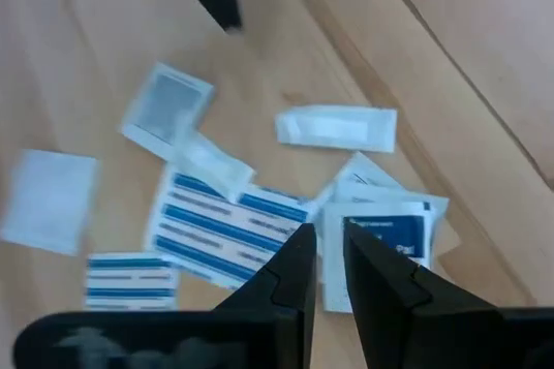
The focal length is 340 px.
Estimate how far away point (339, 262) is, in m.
0.16
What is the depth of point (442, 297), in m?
0.06
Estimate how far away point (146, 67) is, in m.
0.21
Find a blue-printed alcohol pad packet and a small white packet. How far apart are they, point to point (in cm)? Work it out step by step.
Blue-printed alcohol pad packet: at (132, 279), depth ~ 18.7 cm
Small white packet: at (325, 125), depth ~ 17.4 cm
Offset across the image ~ 13.5 cm
Depth offset = 18.7 - 17.4 = 1.3 cm
Distance = sqrt(offset across the image**2 + depth offset**2) = sqrt(13.5**2 + 1.3**2) = 13.6 cm
